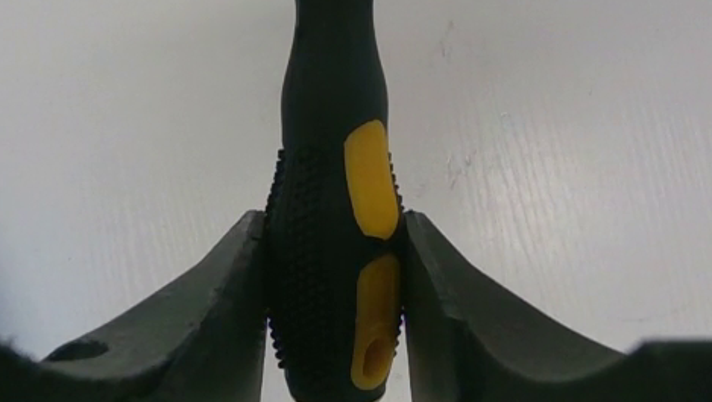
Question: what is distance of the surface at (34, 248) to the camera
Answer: approx. 411 mm

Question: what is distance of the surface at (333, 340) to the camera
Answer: approx. 86 mm

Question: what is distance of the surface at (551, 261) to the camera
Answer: approx. 377 mm

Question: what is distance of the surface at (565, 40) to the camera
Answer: approx. 363 mm

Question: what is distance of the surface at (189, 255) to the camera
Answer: approx. 400 mm

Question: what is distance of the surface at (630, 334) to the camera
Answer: approx. 376 mm

